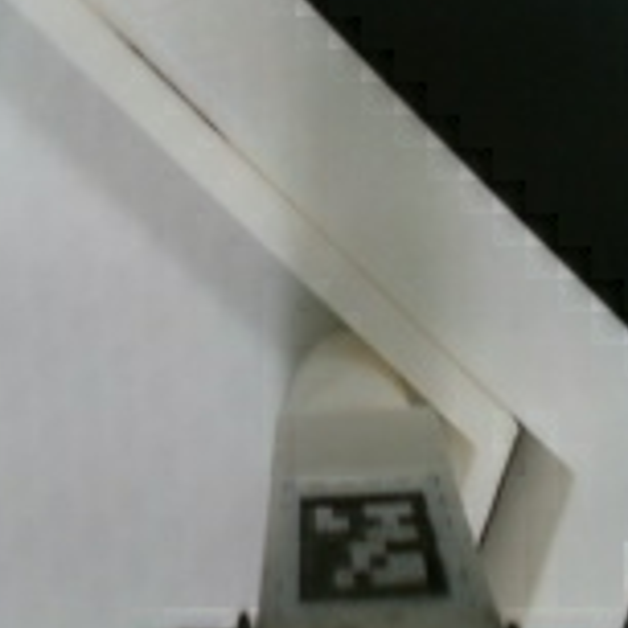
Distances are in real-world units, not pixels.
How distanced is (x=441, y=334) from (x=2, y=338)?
103mm

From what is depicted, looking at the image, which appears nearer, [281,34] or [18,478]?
[281,34]

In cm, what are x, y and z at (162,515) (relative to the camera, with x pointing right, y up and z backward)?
(-3.8, -2.8, -16.2)

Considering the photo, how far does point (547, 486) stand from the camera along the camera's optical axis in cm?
14.1

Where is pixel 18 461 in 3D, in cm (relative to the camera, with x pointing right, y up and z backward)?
(-7.2, -2.0, -16.0)

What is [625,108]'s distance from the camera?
155 mm

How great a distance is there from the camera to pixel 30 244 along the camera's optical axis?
15.5 centimetres

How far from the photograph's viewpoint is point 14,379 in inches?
6.21

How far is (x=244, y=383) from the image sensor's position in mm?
158

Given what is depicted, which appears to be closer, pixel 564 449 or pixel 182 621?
pixel 564 449

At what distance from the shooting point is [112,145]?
0.500ft

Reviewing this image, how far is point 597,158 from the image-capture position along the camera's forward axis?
6.13 inches

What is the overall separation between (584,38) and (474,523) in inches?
2.80

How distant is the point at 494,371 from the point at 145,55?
0.254ft

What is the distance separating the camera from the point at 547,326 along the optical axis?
131 mm

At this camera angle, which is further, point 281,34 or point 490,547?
point 490,547

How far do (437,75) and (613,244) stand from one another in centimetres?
5.0

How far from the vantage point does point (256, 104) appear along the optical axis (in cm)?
12.6

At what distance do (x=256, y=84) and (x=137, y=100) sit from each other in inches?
0.89

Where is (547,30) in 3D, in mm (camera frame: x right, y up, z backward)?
(55, 38, -153)

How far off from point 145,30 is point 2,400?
69 millimetres
